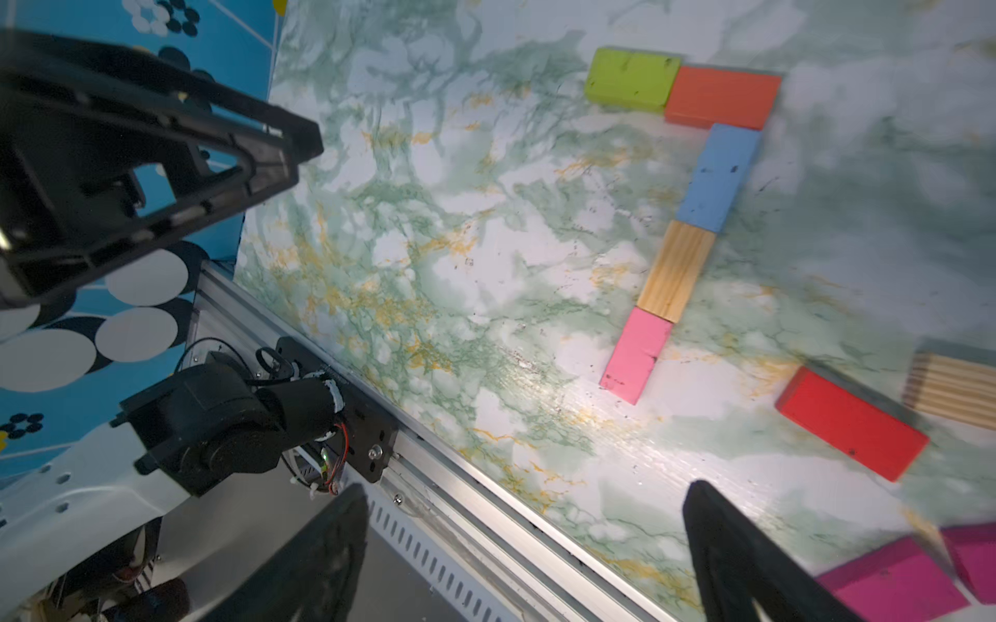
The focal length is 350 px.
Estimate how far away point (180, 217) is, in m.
0.117
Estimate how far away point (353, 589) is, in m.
0.089
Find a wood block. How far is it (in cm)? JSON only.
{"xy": [686, 247], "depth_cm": 23.1}
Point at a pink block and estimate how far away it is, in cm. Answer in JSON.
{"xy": [641, 342], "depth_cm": 24.3}
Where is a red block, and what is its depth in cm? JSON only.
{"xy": [869, 435], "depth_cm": 19.3}
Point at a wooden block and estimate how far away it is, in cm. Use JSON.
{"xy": [714, 96], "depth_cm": 22.3}
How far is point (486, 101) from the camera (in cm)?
30.8
